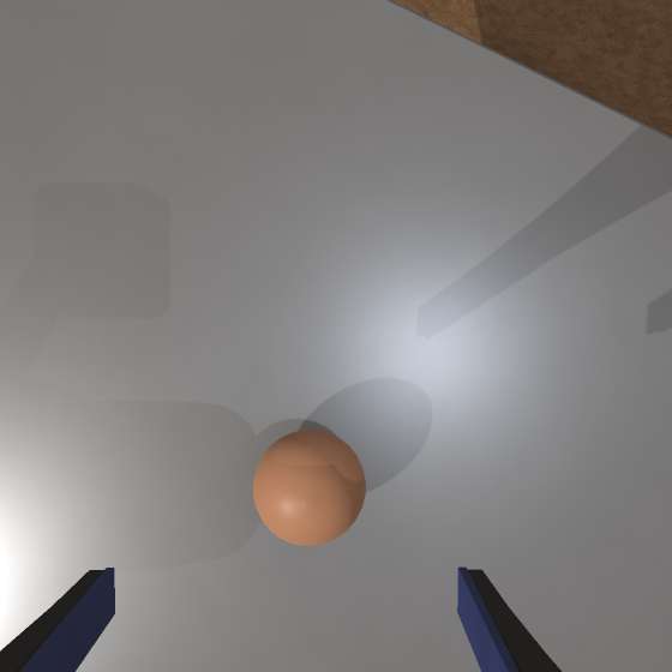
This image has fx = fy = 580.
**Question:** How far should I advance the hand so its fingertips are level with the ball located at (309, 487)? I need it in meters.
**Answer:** 0.054

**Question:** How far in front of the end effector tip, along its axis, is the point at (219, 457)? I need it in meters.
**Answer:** 0.092

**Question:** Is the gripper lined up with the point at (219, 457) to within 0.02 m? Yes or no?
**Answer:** no

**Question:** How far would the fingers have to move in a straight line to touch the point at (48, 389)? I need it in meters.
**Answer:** 0.137

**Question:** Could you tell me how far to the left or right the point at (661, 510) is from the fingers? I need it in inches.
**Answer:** 5.6 right

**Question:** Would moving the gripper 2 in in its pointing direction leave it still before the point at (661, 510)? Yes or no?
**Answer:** yes

